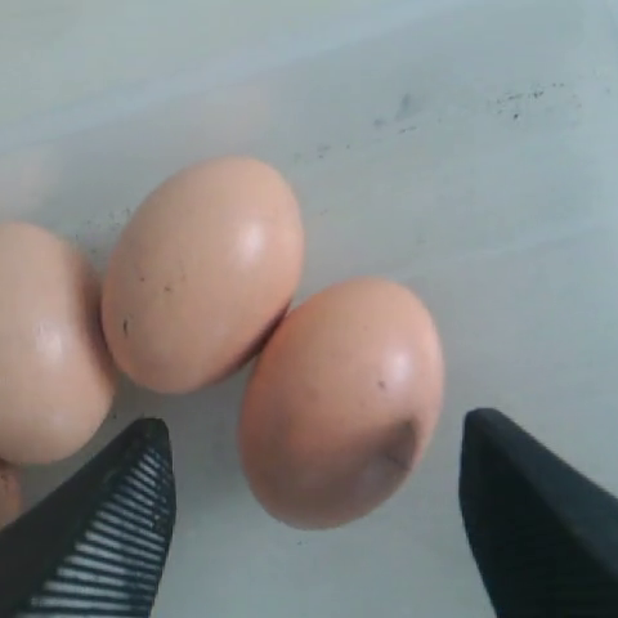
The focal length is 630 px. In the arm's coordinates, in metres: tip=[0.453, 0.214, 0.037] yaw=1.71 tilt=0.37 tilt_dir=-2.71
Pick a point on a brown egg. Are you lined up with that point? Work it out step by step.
Brown egg: at (207, 258)
Spot straight below the gripper: (318, 453)
Offset right in the picture ~ -0.023 m
Offset up in the picture ~ 0.039 m
Picture right, in the arm's axes = (cos(yaw), sin(yaw)) = (cos(1.71), sin(1.71)) = (-0.139, 0.990)
Picture up, in the arm's axes = (-sin(yaw), cos(yaw)) = (-0.990, -0.139)
Move = offset right * picture right + offset up * picture up = -0.023 * (-0.139, 0.990) + 0.039 * (-0.990, -0.139) = (-0.035, -0.028) m
Target = tip + move = (0.453, 0.214) + (-0.035, -0.028) = (0.418, 0.186) m
Distance to move = sqrt((-0.035)**2 + (-0.028)**2) = 0.045 m
Lined up (within 0.02 m)? 0.045 >= 0.02, so no
